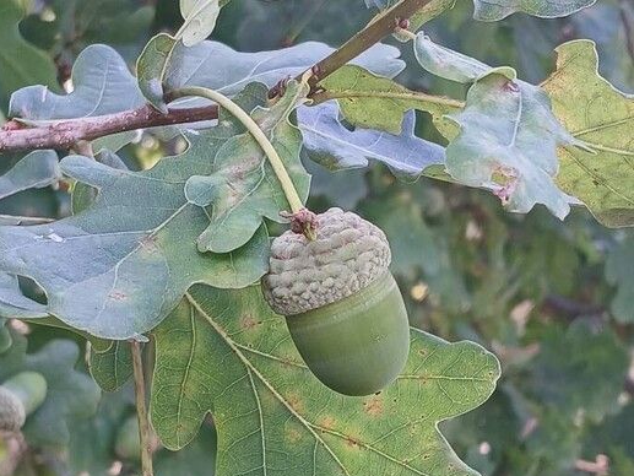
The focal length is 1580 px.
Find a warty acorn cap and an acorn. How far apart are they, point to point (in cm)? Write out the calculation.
Warty acorn cap: pixel (325, 263), depth ≈ 23.4 cm
Acorn: pixel (341, 301), depth ≈ 23.5 cm
Offset in the image plane ≈ 0.6 cm
Depth offset = 23.5 - 23.4 = 0.1 cm
Distance = sqrt(offset in the image plane^2 + depth offset^2) = sqrt(0.6^2 + 0.1^2) = 0.6 cm
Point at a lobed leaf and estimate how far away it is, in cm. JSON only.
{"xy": [317, 439], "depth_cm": 27.4}
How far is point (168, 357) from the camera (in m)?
0.278
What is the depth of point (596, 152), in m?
0.262
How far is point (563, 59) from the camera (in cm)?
26.5
